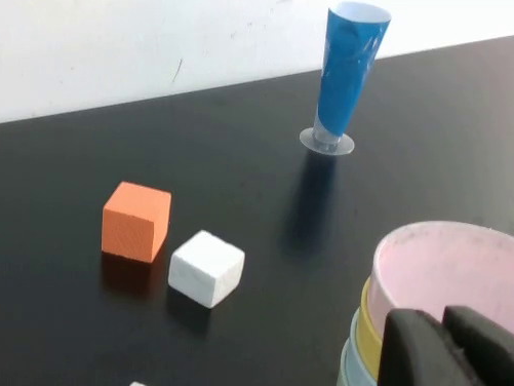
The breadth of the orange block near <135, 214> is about 47 millimetres.
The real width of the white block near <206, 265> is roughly 46 millimetres.
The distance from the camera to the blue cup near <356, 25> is 511 millimetres.
